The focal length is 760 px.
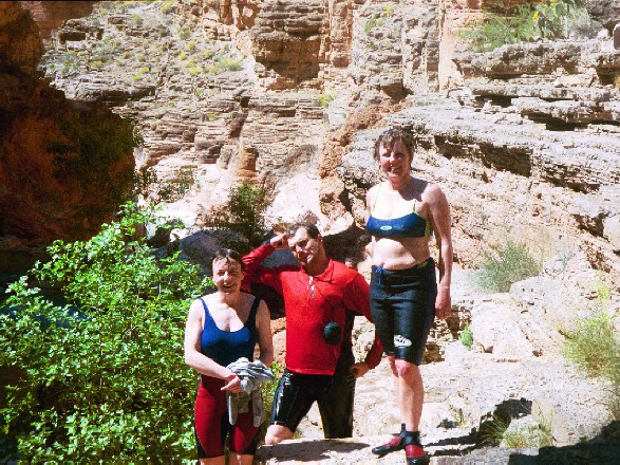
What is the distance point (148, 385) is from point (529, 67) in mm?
8786

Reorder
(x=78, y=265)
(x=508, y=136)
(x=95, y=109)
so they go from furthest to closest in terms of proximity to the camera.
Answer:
(x=95, y=109), (x=508, y=136), (x=78, y=265)

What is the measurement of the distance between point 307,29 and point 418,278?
2235cm

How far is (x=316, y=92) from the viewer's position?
25.2 metres

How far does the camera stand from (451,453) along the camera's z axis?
4.18 metres

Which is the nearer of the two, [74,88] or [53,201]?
[53,201]

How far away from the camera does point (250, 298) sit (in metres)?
4.12

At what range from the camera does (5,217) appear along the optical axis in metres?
19.4

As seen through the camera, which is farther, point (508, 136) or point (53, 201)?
point (53, 201)

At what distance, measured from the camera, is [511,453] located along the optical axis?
377 centimetres

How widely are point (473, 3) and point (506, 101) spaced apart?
521 cm

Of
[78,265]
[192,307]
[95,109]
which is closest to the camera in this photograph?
[192,307]

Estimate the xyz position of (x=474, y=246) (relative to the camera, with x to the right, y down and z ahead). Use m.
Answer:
(2.21, 0.19, 10.15)

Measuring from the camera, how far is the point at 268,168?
924 inches

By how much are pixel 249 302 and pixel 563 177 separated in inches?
202

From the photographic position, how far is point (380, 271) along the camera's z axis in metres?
4.08

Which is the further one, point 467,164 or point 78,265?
point 467,164

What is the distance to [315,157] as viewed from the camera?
2158 cm

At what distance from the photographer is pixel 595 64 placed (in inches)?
387

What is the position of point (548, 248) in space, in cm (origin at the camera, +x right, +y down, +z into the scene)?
(257, 18, 814)

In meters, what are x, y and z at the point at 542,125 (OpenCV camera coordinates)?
(3.06, -1.41, 9.96)

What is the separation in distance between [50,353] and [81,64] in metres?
27.0

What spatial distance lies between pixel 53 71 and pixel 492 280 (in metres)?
25.0
